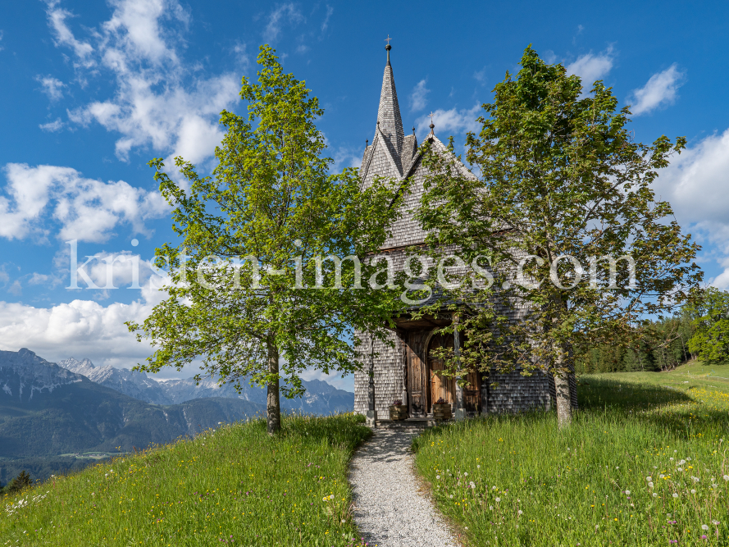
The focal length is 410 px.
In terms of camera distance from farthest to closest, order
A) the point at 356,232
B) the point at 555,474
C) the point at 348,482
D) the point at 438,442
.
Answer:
1. the point at 356,232
2. the point at 438,442
3. the point at 348,482
4. the point at 555,474

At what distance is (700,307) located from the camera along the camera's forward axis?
29.7 feet

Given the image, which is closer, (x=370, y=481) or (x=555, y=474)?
(x=555, y=474)

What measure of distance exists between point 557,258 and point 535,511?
230 inches

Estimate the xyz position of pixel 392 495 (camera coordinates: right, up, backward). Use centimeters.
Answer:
(51, -411, -761)

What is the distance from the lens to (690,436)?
8031mm

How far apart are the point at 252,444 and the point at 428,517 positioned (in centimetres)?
546

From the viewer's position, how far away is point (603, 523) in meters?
5.10

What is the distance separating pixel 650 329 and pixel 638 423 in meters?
2.07

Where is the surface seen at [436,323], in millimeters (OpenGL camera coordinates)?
(2863, -1995, -16478)

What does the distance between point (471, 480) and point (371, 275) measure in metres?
6.01

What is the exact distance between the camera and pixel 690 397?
749 inches

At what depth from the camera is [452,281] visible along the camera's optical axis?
38.1 ft

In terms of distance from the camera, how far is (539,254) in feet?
36.1

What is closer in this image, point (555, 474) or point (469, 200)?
point (555, 474)

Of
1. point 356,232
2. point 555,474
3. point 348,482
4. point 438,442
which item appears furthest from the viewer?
point 356,232

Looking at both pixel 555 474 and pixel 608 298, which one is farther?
pixel 608 298

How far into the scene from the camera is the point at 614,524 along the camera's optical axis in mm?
5124

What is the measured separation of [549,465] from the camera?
705 centimetres

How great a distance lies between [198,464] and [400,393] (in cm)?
961

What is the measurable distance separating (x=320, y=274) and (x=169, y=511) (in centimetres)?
575

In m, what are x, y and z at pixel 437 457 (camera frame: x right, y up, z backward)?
(1.54, -3.89, -8.74)

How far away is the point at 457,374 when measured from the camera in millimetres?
10525
